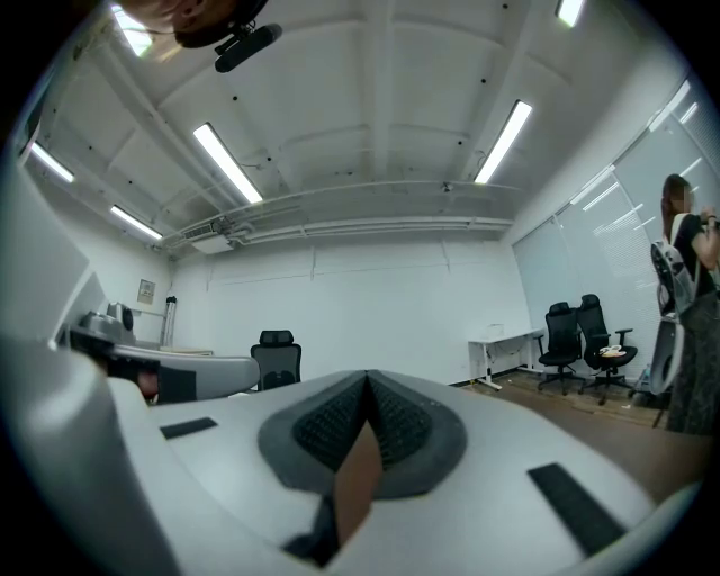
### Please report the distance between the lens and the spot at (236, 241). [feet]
By my estimate, the spot at (236, 241) is 10 feet from the camera.

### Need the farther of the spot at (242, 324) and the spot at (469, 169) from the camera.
Measured from the camera, the farther of the spot at (242, 324) and the spot at (469, 169) is the spot at (242, 324).

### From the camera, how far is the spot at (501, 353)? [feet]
In this image, the depth of the spot at (501, 353) is roughly 7 feet.

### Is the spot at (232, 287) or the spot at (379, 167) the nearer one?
Of the spot at (232, 287) and the spot at (379, 167), the lower depth value goes to the spot at (379, 167).

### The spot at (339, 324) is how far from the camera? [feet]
Measured from the camera, the spot at (339, 324) is 9 feet away.

